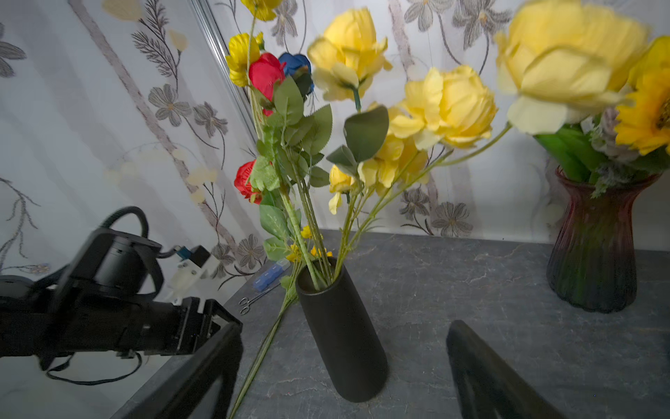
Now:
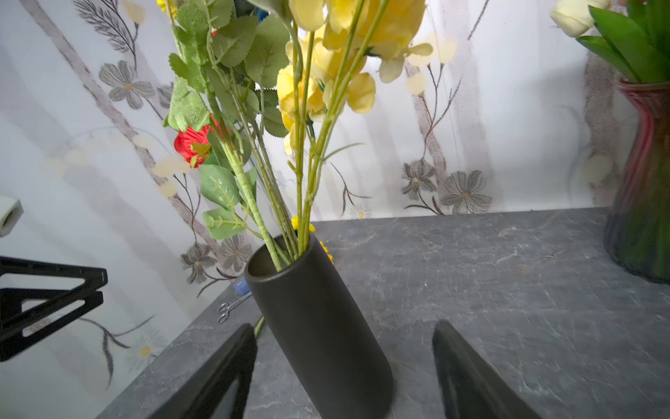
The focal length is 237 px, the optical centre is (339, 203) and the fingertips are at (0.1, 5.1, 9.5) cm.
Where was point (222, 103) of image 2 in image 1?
[285, 169]
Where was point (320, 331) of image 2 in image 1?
[345, 330]
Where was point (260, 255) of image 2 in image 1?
[303, 274]
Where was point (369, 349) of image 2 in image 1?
[375, 345]
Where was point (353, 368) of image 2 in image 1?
[363, 355]
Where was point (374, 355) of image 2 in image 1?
[378, 348]
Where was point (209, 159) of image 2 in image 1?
[266, 199]
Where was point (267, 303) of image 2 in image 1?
[310, 310]
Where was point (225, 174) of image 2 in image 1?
[279, 213]
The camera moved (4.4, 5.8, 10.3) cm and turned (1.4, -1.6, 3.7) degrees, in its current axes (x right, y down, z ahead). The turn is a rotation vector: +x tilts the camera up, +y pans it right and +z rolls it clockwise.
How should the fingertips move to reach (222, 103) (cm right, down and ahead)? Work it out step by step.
Match in image 1: (285, 169)
Lens distortion: small
With the camera's turn undone = (285, 169) rotated by (-1.4, 1.6, -3.7) degrees = (290, 178)
Parallax in y = 178 - 103 = 75 px
Pixels from centre = 178 - 203 = -25 px
Depth = (focal length * move down - pixels from centre * move ahead) / parallax = (237 * 5.8 - (-25) * 10.3) / 75 = (1374.6 - (-257.5)) / 75 = 1632.1 / 75 = 21.8 cm
Right of the camera: about -10.8 cm
Down from the camera: about -8.5 cm
From the fingertips = (right, down, depth) - fingertips = (-10.8, -8.5, 21.8) - (0.1, 5.1, 9.5) = (-10.9, -13.6, 12.3) cm
Would the fingertips close on that exact spot? no
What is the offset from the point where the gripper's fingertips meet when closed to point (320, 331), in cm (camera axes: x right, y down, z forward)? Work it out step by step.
Match in image 1: (345, 330)
Lens distortion: small
With the camera's turn undone = (345, 330) rotated by (-1.4, 1.6, -3.7) degrees = (360, 337)
Parallax in x = 360 - 320 = 40 px
Pixels from centre = 360 - 339 = 21 px
Depth = (focal length * move right - pixels from centre * move ahead) / parallax = (237 * 4.4 - 21 * 10.3) / 40 = (1042.8 - 216.3) / 40 = 826.5 / 40 = 20.7 cm
Right of the camera: about -1.7 cm
Down from the camera: about 10.5 cm
From the fingertips = (right, down, depth) - fingertips = (-1.7, 10.5, 20.7) - (0.1, 5.1, 9.5) = (-1.8, 5.4, 11.2) cm
Would the fingertips close on that exact spot? no
